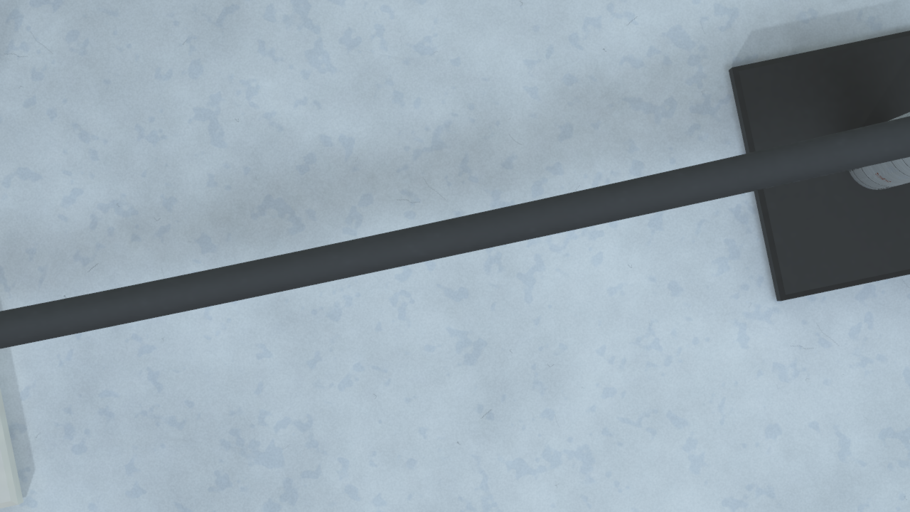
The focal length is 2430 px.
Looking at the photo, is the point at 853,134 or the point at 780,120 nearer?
the point at 853,134

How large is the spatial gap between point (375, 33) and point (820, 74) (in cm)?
16.8

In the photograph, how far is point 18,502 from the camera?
90.7 centimetres

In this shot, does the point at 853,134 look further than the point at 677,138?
No

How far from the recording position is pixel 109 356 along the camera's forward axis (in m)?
0.920

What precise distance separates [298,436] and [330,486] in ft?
0.073

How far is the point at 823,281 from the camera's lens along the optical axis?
90.4 cm

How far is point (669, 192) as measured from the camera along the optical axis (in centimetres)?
73.4

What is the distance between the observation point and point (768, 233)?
2.973ft

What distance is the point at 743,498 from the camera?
0.918 meters

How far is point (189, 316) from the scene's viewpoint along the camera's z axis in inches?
36.22

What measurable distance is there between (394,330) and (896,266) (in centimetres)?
18.9

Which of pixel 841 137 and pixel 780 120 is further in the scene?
pixel 780 120

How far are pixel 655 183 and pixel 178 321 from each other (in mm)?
251

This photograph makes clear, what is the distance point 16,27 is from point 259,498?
201mm

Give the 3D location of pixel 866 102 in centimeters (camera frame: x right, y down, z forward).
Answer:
(15.3, -5.7, 90.6)

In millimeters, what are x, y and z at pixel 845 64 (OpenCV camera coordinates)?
(145, -71, 906)

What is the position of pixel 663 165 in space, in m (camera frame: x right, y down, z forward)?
(0.079, -0.034, 0.920)

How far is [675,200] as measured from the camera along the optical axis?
0.734 metres

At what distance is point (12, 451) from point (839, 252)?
319 mm

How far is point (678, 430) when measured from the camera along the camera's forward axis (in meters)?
0.919
